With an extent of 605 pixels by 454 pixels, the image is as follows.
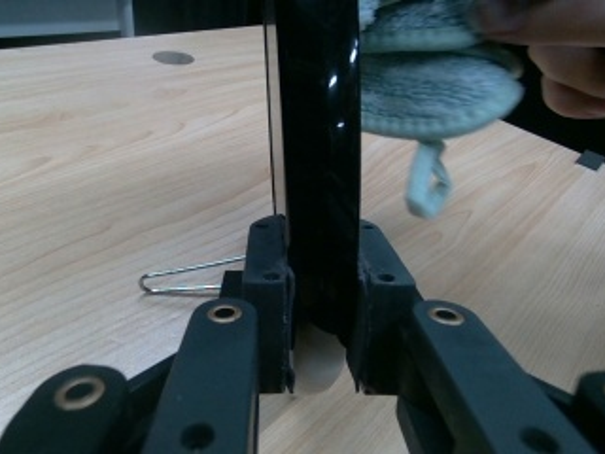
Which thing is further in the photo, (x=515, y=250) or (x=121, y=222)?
(x=515, y=250)

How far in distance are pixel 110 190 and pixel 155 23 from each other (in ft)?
6.306

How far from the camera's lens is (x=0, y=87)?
13.82 inches

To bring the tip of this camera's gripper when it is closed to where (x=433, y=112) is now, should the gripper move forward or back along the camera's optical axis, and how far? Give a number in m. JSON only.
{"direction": "forward", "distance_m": 0.055}

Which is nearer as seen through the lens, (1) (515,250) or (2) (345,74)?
(2) (345,74)

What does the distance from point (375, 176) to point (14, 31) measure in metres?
1.745

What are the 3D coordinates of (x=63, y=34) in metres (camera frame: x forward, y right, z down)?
(1.620, -0.992, -0.796)

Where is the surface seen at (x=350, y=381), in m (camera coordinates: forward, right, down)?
(0.197, 0.022, 0.073)

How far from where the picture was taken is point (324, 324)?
0.085 m

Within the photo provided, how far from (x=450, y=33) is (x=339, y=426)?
0.167 meters

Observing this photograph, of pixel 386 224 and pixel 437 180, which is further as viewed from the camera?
pixel 386 224

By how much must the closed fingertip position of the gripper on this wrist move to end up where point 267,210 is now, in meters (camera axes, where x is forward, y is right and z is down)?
(0.172, -0.026, -0.019)

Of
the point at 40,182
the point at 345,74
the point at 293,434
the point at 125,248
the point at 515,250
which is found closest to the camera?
the point at 345,74

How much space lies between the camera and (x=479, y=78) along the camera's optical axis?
16.6cm

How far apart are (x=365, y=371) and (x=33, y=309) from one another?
0.180 metres

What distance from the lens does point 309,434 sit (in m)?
0.173

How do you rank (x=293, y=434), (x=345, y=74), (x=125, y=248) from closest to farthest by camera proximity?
1. (x=345, y=74)
2. (x=293, y=434)
3. (x=125, y=248)

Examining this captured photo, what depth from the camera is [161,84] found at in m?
0.420

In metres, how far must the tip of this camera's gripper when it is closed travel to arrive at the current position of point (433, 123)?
0.090

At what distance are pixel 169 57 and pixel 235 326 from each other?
49.4 cm

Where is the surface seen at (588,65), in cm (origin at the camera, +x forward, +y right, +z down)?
(18.3, 12.1, -6.9)

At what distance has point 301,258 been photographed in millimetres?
81

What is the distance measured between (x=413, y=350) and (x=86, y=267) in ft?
0.651

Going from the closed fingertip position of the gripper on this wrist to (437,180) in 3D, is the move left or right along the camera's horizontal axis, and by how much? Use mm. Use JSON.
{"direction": "right", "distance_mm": 55}

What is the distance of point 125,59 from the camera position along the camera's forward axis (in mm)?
455

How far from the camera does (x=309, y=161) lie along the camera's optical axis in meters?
0.075

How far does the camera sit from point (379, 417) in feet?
0.608
